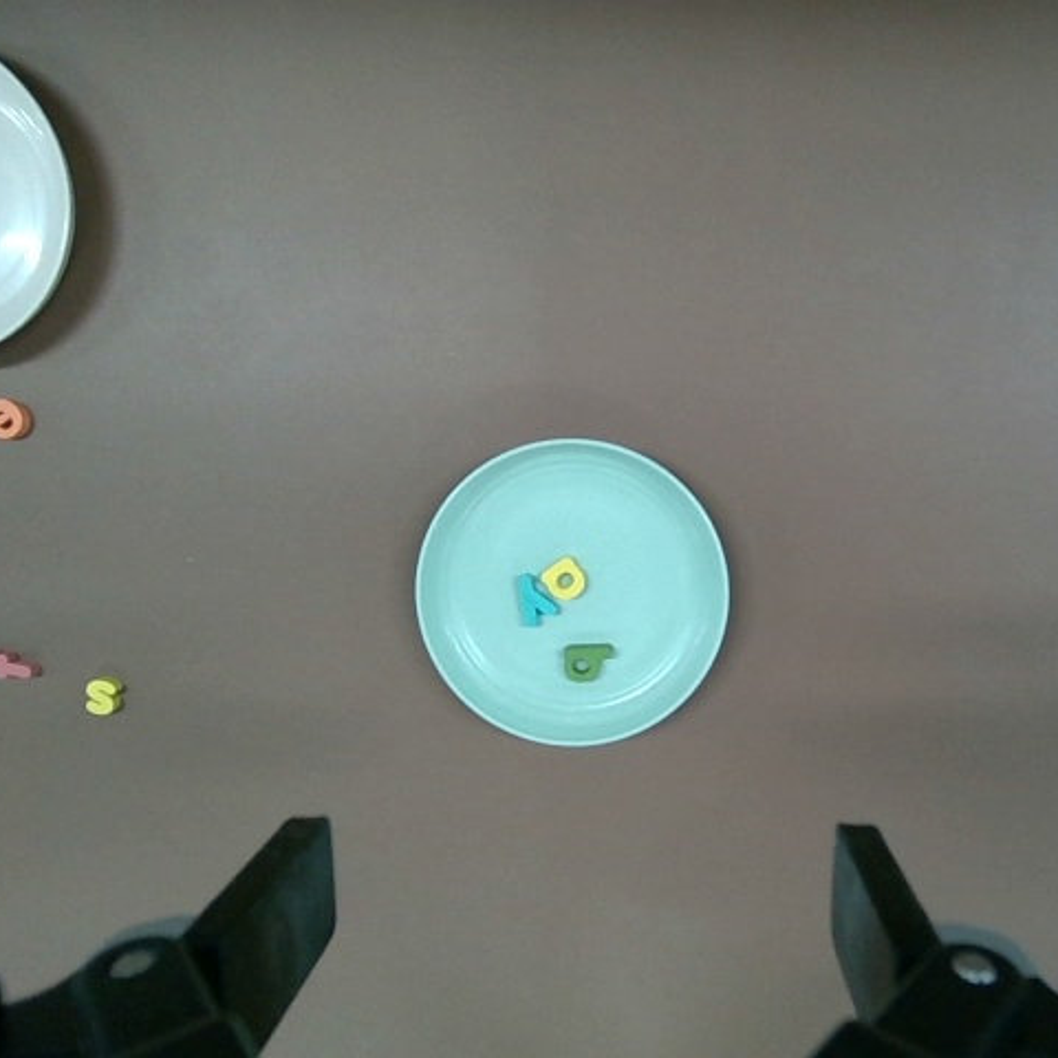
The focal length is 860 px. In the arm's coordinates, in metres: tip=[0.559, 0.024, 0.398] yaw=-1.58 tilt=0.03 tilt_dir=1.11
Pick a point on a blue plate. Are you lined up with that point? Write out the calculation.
Blue plate: at (505, 622)
Where the gripper would land: (643, 562)
Gap right in the image ≈ -0.091 m
Gap up in the image ≈ -0.040 m
Image right, in the arm's axes = (cos(yaw), sin(yaw)) = (cos(-1.58), sin(-1.58)) = (-0.009, -1.000)
Image up, in the arm's axes = (-sin(yaw), cos(yaw)) = (1.000, -0.009)
Move = gap right × image right + gap up × image up = -0.091 × (-0.009, -1.000) + (-0.040) × (1.000, -0.009) = (-0.039, 0.091) m
Target = tip + move = (0.559, 0.024) + (-0.039, 0.091) = (0.520, 0.115) m
Distance to move = √((-0.039)² + 0.091²) = 0.099 m
Lined up (within 0.02 m)? 0.099 ≥ 0.02, so no
